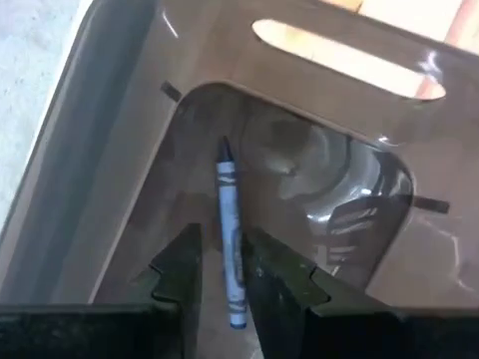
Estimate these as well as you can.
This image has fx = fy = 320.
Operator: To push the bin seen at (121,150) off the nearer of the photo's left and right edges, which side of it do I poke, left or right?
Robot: Right
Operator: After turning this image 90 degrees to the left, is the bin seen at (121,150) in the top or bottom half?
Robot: Bottom
